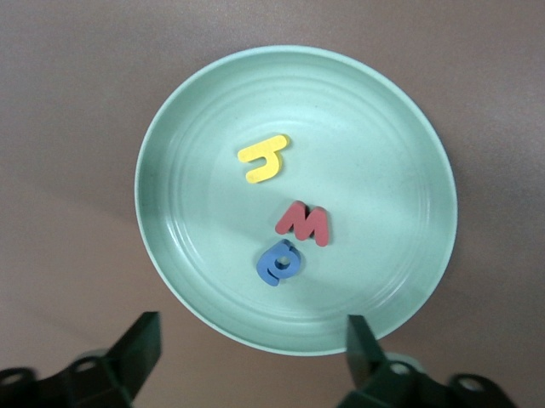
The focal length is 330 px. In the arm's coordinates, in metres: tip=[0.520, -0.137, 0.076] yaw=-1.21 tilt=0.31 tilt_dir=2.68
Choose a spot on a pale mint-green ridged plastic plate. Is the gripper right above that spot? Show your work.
Pale mint-green ridged plastic plate: at (366, 159)
Spot straight below the gripper: (283, 267)
Gap right in the picture ≈ 0.052 m
Gap up in the picture ≈ 0.076 m
Picture right, in the arm's axes = (cos(yaw), sin(yaw)) = (cos(-1.21), sin(-1.21)) = (0.353, -0.936)
Picture up, in the arm's axes = (-sin(yaw), cos(yaw)) = (0.936, 0.353)
Move = gap right × picture right + gap up × picture up = 0.052 × (0.353, -0.936) + 0.076 × (0.936, 0.353) = (0.089, -0.022) m
New position = tip + move = (0.520, -0.137) + (0.089, -0.022) = (0.609, -0.159) m
Length of the move = √(0.089² + (-0.022)²) = 0.092 m
Lined up (within 0.02 m)? 0.092 ≥ 0.02, so no
